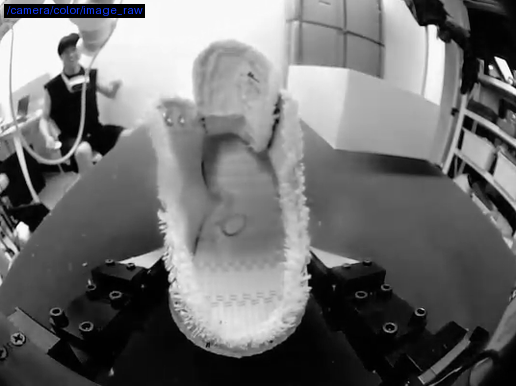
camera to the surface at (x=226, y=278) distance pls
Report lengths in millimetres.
108 mm
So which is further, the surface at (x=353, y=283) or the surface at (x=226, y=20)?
the surface at (x=226, y=20)
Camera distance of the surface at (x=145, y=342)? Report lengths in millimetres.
76 mm
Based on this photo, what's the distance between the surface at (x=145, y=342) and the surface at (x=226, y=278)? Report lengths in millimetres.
62 mm
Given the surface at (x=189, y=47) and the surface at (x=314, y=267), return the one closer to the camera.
the surface at (x=314, y=267)
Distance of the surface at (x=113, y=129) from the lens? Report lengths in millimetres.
1063 mm
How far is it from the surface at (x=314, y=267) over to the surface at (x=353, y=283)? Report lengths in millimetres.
29 mm
